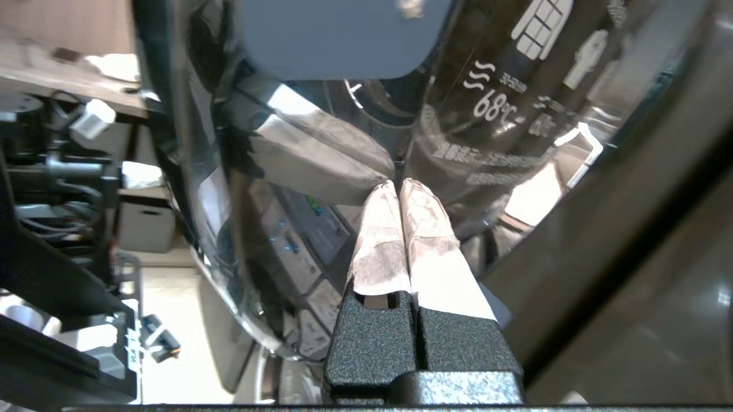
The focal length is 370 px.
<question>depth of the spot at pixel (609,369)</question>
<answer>16.3in</answer>
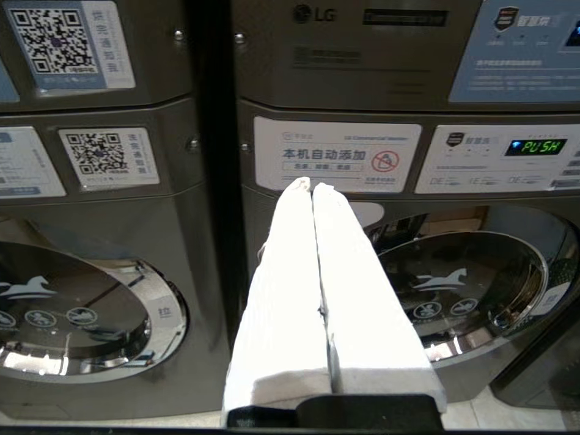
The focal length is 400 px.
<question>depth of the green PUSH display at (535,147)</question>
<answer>19.4in</answer>
